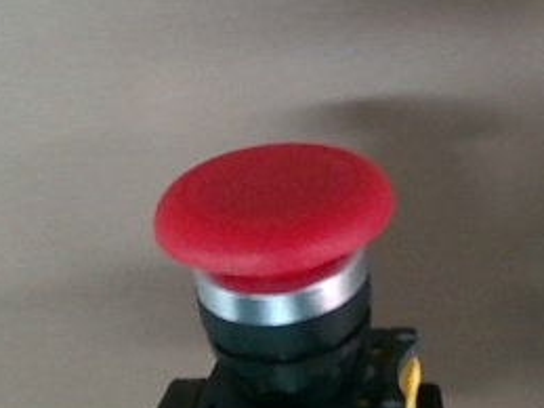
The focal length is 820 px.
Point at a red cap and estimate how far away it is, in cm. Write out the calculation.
Position in the image: (265, 217)
Edges: (154, 217), (389, 217)
Size in pixels = 389 - 154 = 235 px
Actual size: about 3.7 cm
Depth = focal length * actual size / size in pixels = 820 * 3.7 / 235 = 12.9 cm
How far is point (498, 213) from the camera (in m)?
0.203
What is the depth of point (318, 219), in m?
0.125
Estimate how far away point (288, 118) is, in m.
0.205
